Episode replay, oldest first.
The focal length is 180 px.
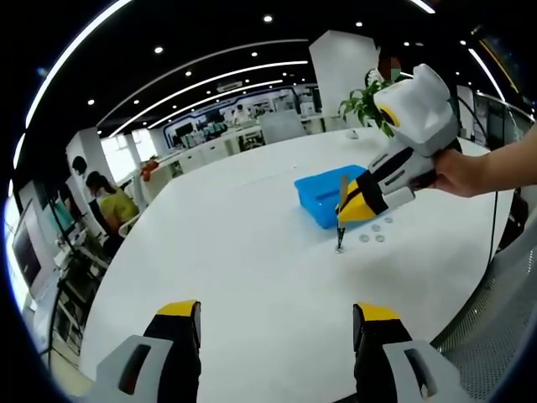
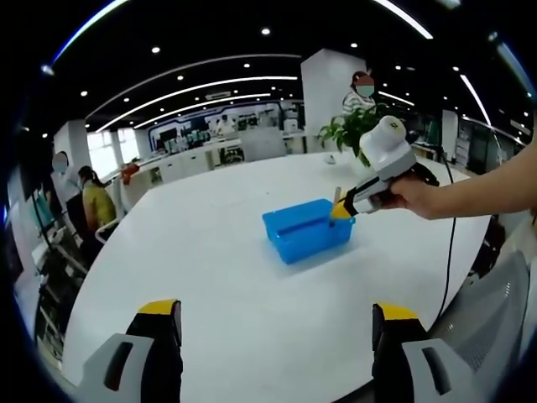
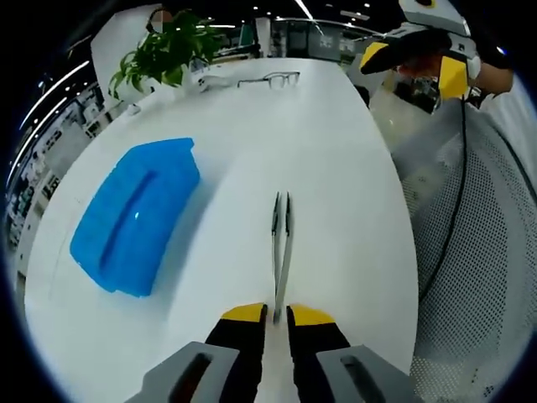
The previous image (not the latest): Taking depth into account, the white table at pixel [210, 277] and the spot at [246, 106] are 5.149 m apart.
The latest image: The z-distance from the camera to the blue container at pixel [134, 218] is 0.165 m.
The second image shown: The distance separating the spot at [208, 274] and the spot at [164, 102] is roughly 5.606 m.
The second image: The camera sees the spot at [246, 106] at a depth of 4.251 m.
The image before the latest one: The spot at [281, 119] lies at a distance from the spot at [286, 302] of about 4.908 m.
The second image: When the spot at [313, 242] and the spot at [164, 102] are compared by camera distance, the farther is the spot at [164, 102].
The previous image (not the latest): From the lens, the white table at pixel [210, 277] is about 0.307 m away.
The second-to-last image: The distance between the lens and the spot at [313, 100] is 2.794 m.
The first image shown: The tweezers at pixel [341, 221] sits 0.206 m from the camera.
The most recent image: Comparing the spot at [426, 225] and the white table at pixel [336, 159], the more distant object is the white table at pixel [336, 159].
